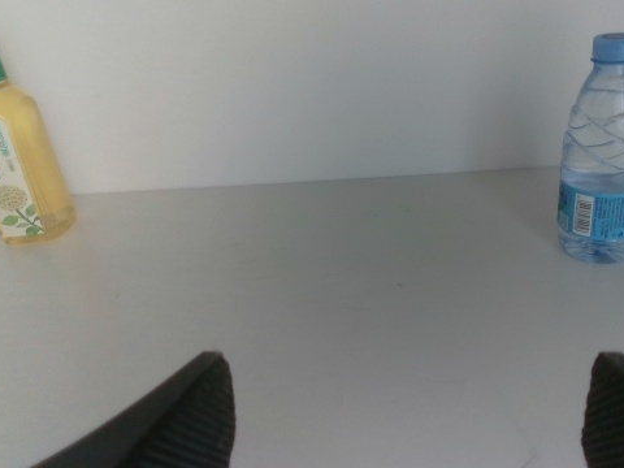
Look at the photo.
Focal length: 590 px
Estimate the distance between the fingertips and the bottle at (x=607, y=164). 339 mm
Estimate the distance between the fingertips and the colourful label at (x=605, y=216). 342 mm
